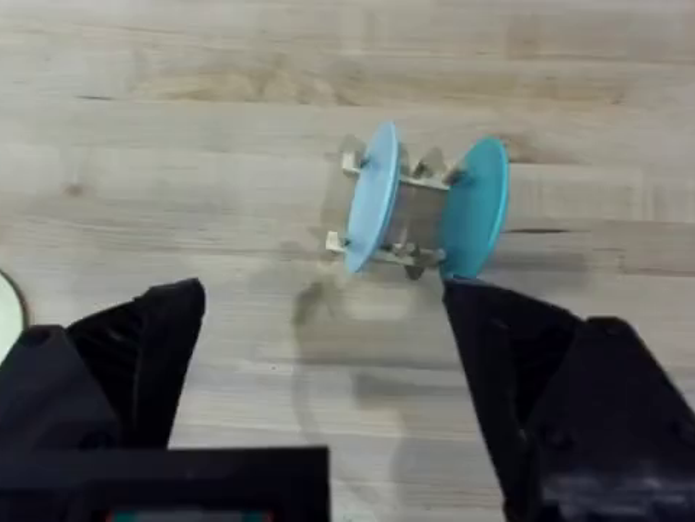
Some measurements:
Query: Find the distance between the spot at pixel 144,254 and the camera.
Result: 45.7cm
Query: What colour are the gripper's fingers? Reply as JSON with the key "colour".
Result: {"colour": "black"}
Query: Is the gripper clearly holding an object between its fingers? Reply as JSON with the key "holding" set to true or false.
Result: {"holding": false}
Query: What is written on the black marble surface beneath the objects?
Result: The surface is light-coloured wood, not black marble, and no writing is visible on it.
